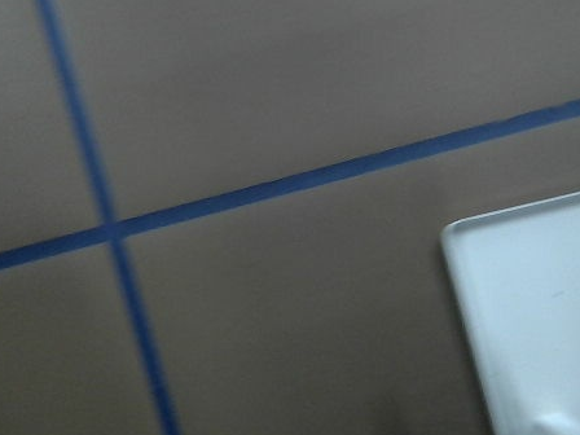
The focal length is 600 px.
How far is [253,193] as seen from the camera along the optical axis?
351 millimetres

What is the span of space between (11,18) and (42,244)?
13.5 cm

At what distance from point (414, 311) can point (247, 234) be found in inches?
4.17

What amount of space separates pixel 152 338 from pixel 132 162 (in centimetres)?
10.3

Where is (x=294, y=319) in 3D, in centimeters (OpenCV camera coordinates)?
(0.3, 5.9, 34.7)

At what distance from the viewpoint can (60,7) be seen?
0.358 meters

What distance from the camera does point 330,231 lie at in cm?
34.8

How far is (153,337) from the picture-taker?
0.350 m

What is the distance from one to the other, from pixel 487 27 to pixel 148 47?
0.197 meters

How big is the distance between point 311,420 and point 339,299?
7.1 centimetres

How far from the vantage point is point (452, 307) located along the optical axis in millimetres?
344

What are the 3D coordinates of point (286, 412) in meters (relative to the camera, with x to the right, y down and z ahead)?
(-0.002, 0.113, 0.346)

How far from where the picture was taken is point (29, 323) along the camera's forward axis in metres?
0.353

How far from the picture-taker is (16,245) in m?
0.355

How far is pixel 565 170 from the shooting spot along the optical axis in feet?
1.130

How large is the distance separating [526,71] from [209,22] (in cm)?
18.6

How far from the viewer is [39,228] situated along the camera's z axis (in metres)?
0.354

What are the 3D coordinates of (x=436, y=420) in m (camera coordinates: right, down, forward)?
(0.084, 0.116, 0.342)
